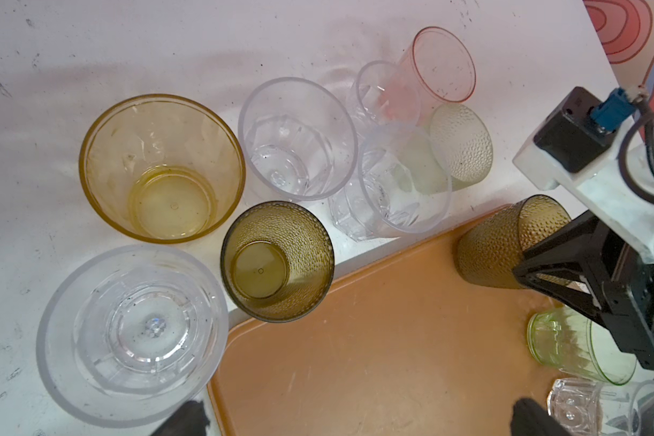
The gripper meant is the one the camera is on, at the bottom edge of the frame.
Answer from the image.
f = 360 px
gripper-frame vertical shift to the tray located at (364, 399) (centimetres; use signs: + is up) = -18
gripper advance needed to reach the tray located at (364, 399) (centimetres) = 15
